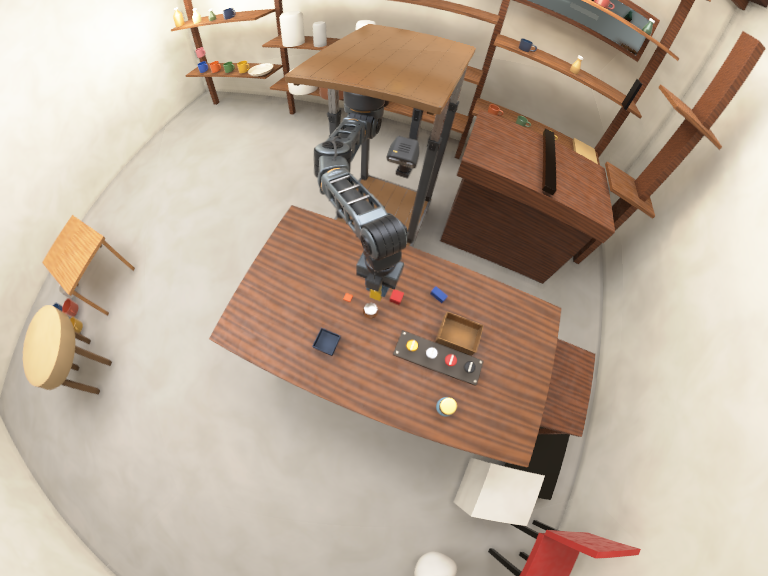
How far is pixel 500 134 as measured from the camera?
1.59 metres

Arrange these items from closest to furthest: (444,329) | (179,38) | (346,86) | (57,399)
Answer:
(346,86)
(444,329)
(57,399)
(179,38)

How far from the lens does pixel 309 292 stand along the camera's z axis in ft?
3.79

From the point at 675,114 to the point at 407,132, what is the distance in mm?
2539

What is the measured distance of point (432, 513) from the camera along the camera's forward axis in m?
1.43

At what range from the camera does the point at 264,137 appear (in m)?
2.61

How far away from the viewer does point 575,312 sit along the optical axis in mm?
2037

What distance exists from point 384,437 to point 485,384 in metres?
0.85

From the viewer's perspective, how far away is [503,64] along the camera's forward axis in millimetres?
1872

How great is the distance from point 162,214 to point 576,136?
3779 mm

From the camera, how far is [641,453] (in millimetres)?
1071

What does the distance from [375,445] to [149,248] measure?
2.33 meters

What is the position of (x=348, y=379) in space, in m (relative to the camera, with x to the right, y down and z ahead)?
(-0.124, 0.320, 1.028)

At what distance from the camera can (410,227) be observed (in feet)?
6.08

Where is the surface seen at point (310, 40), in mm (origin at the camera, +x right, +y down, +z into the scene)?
(-595, -2003, 1841)

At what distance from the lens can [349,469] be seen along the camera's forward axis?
152.0 centimetres

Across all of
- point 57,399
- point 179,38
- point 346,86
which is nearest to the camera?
point 346,86

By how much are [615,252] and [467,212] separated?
150.7cm

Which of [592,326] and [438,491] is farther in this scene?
[592,326]

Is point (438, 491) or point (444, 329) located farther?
point (438, 491)

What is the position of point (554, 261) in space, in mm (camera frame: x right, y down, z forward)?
(1168, -181, 1855)

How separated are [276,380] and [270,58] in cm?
319.2
